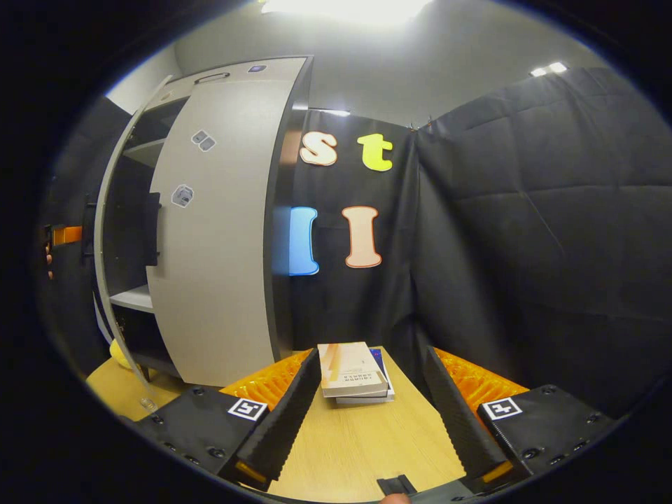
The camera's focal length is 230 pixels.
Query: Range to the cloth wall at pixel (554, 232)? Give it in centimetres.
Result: 37.3cm
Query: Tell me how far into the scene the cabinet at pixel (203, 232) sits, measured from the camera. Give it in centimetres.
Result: 36.0cm
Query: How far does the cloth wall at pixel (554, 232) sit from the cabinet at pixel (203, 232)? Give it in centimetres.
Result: 83.2cm
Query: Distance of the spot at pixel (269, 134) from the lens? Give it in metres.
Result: 0.361m
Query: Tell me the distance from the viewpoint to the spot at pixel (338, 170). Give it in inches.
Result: 37.4in
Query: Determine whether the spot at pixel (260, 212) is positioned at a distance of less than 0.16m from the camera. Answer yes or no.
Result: No
